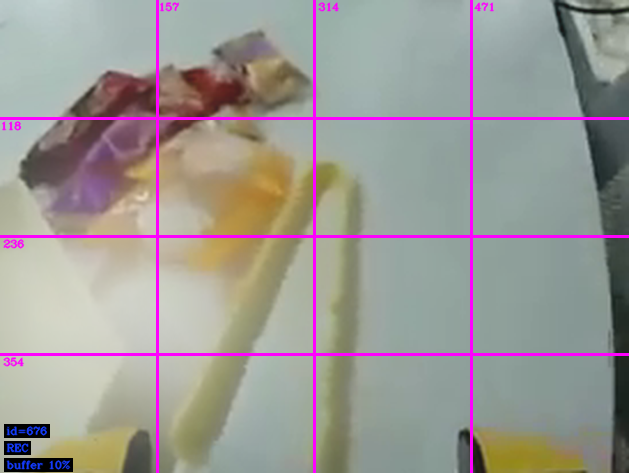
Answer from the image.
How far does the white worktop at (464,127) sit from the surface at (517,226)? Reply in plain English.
The distance from the surface at (517,226) to the white worktop at (464,127) is 7.6 centimeters.
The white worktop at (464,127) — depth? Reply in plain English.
From the viewpoint of this photo, the white worktop at (464,127) is 26.3 centimeters away.
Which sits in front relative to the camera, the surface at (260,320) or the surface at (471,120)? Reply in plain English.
Depth-wise, of the surface at (260,320) and the surface at (471,120), the nearer is the surface at (260,320).
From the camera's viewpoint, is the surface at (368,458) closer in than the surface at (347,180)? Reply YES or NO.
YES
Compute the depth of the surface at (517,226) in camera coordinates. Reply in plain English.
The distance from the camera to the surface at (517,226) is 21.3 centimeters.
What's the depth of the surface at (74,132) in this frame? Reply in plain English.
The z-distance from the camera to the surface at (74,132) is 23.0 centimeters.
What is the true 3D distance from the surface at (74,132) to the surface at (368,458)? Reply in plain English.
As the crow flies, the surface at (74,132) to the surface at (368,458) is 20.9 centimeters.
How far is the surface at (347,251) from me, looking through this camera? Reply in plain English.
Looking through the camera, the surface at (347,251) is about 20.5 centimeters away.
